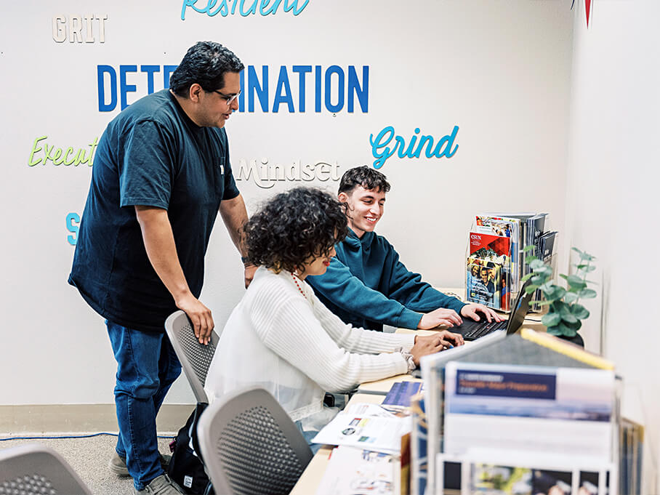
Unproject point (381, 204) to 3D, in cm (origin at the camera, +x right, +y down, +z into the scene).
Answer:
(19, -16, 252)

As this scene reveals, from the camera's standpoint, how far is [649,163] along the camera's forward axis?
3.83ft

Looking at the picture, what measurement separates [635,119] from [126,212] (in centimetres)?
158

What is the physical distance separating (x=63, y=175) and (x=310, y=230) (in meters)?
1.72

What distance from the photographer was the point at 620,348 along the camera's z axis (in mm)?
1357

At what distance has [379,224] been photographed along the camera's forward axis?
3.00 metres

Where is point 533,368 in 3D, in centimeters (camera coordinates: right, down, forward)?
(25, 15, 82)

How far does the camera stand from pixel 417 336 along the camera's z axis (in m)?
1.96

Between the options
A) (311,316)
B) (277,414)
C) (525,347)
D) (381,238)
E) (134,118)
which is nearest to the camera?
(525,347)

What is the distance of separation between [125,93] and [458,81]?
1463 mm

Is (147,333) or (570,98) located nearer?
(147,333)

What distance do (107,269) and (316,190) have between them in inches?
34.4

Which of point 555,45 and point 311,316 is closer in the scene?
point 311,316

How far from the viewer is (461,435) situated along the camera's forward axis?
843 millimetres

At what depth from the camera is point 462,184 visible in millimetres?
2934

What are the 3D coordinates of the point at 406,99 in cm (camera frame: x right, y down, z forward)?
(33, -65, 290)

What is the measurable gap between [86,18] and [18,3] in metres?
0.31

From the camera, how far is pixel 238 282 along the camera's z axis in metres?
3.08

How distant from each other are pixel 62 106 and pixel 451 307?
6.28 feet

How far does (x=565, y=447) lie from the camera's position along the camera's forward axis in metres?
0.82

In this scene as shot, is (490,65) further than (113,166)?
Yes

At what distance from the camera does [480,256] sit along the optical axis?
8.02ft

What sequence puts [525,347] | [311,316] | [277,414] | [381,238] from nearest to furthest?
[525,347] < [277,414] < [311,316] < [381,238]
